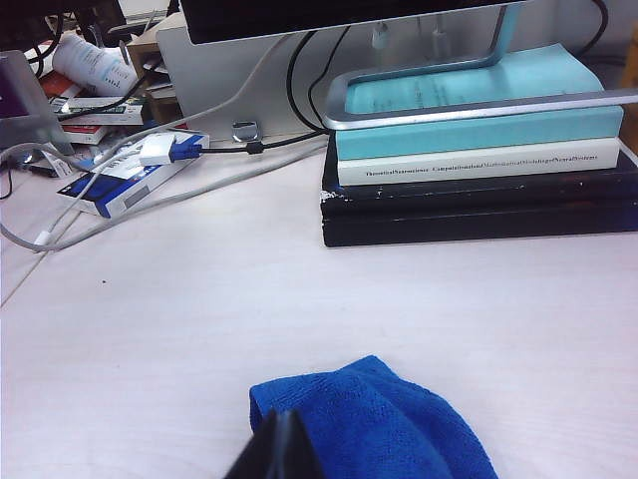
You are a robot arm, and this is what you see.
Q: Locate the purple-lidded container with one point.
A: This image doesn't seem to have a purple-lidded container in it.
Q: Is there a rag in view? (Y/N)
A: Y
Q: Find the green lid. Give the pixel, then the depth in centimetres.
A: I don't see any green lid in this image.
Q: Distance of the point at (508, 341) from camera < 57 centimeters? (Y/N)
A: Y
